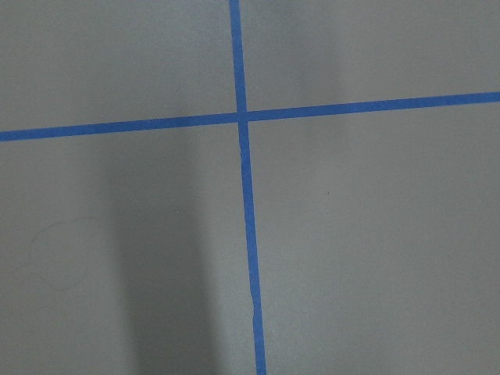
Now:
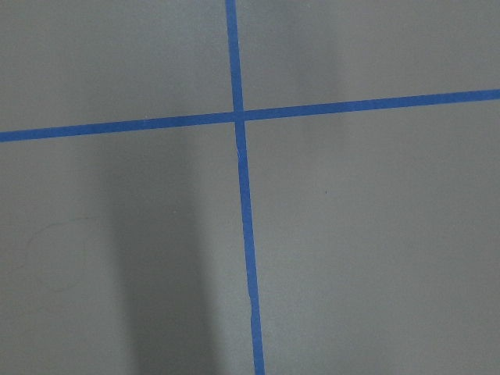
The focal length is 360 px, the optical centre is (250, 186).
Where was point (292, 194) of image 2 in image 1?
[294, 194]
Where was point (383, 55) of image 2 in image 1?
[385, 57]
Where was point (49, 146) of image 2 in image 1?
[53, 145]
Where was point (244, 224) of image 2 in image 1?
[246, 224]
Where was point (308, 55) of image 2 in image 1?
[312, 56]
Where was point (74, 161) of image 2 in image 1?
[78, 160]
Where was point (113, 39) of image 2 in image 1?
[118, 39]
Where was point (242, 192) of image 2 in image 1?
[245, 192]
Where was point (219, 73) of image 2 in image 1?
[222, 74]
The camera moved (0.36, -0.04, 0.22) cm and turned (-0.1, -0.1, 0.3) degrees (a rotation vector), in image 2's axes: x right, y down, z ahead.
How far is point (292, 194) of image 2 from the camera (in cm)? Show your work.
Same point in image 1: (294, 194)
Lens distortion: small
With the camera's turn undone = (294, 194) rotated by (0.1, 0.1, -0.3) degrees = (295, 193)
Shift in x = 295 - 292 = 3 px, too small to triangulate
Estimated depth: about 36.6 cm
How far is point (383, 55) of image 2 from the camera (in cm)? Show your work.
Same point in image 1: (385, 57)
Lens distortion: small
With the camera's turn undone = (385, 57) rotated by (0.1, 0.1, -0.3) degrees = (385, 55)
Shift in x = 385 - 383 = 2 px, too small to triangulate
Estimated depth: about 35.9 cm
